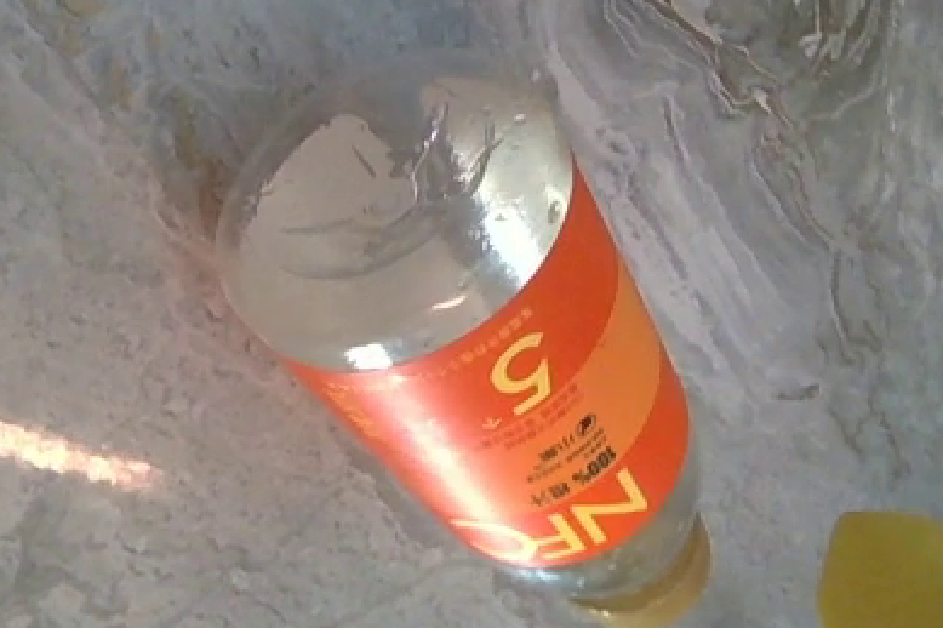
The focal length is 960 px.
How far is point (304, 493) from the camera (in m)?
0.21
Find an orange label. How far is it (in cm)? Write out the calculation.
Pixel: (536, 432)
Edges: (408, 487), (650, 321)
Size in pixels = √((650 − 408)² + (487 − 321)²) = 293 px
True size ≈ 5.1 cm
Distance = focal length × true size / size in pixels = 960 × 5.1 / 293 = 16.7 cm
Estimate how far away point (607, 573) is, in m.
0.19
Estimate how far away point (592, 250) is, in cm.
14.9
